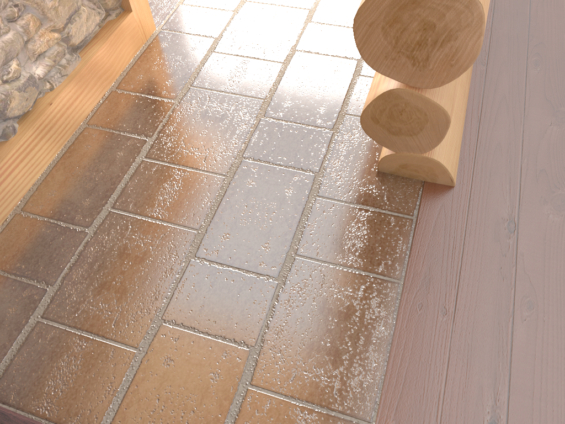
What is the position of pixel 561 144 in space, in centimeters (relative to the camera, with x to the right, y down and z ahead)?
(123, -30, 216)

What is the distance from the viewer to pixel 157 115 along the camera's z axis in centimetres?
241

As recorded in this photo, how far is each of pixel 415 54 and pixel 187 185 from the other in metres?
1.07

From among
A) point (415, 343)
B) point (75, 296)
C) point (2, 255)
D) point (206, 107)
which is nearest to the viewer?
point (415, 343)

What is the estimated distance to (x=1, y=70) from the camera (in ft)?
6.53

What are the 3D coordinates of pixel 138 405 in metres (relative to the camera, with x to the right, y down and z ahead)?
(-0.47, 0.63, 1.59)

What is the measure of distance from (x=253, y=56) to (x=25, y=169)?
1277 millimetres

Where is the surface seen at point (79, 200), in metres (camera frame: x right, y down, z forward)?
(-0.88, -0.05, 2.11)

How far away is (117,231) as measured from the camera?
2004mm

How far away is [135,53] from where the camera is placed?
2.70 metres

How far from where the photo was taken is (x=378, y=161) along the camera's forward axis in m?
2.11

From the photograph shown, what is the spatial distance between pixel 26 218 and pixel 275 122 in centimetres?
117

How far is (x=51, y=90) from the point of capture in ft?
7.33

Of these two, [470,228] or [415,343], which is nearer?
[415,343]

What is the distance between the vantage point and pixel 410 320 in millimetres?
1710

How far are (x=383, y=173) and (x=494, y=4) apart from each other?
1.48 metres

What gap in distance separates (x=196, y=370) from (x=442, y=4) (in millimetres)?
1395

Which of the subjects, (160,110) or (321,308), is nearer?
(321,308)

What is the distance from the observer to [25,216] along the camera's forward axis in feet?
6.81

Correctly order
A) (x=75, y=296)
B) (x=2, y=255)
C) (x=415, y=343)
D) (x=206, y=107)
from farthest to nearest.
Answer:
(x=206, y=107) > (x=2, y=255) > (x=75, y=296) > (x=415, y=343)

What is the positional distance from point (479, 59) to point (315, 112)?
93 centimetres

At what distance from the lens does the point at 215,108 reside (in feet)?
7.92

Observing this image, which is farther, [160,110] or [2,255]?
[160,110]
